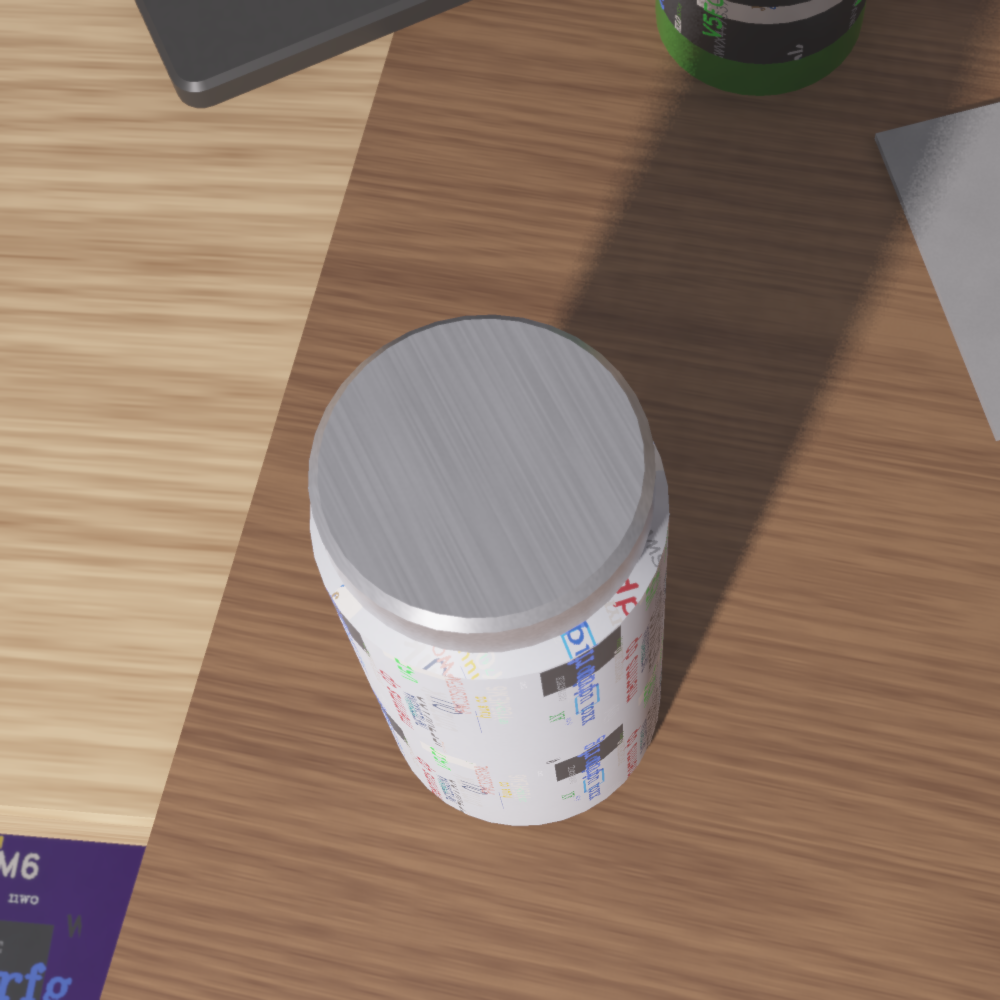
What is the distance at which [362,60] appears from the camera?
530 millimetres

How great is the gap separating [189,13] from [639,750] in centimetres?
26.0

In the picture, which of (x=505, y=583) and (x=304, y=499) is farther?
(x=304, y=499)

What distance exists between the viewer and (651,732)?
1.409 ft

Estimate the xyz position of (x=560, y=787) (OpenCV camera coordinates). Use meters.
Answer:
(0.014, 0.065, 0.401)

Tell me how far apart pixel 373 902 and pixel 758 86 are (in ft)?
0.83

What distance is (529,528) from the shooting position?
1.018 feet

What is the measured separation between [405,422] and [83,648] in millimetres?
178

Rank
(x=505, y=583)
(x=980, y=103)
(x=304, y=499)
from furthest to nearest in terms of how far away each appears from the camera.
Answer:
1. (x=980, y=103)
2. (x=304, y=499)
3. (x=505, y=583)

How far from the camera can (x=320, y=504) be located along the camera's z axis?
0.32 meters

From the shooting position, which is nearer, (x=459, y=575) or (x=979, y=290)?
(x=459, y=575)

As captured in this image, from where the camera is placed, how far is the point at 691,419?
475 mm

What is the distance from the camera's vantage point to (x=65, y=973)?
1.26 m

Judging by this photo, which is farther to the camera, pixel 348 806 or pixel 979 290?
pixel 979 290

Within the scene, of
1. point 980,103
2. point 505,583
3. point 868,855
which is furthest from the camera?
point 980,103

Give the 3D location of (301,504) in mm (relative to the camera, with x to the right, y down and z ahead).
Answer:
(-53, 1, 473)

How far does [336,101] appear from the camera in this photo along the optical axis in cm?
52.5

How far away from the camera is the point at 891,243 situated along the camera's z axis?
0.49m

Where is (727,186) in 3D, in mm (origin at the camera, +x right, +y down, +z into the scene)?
(64, -89, 503)

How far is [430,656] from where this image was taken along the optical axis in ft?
1.05

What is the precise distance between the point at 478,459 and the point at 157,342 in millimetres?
207

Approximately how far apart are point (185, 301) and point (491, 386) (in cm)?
20.3
